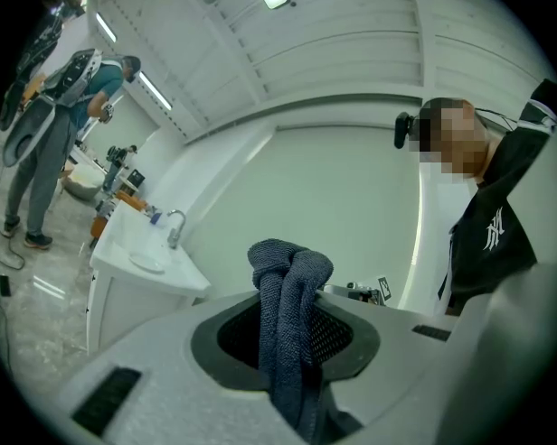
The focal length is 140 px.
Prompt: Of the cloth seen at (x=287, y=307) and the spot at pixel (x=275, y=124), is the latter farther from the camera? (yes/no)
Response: Yes.

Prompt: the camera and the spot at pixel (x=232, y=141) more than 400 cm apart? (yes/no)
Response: No.

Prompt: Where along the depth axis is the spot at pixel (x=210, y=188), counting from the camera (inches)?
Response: Depth: 50.1 in.

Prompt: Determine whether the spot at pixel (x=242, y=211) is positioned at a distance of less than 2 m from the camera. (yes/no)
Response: Yes.

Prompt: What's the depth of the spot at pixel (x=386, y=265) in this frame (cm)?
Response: I'd say 53.2 cm.

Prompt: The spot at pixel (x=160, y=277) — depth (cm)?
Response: 45.0 cm.

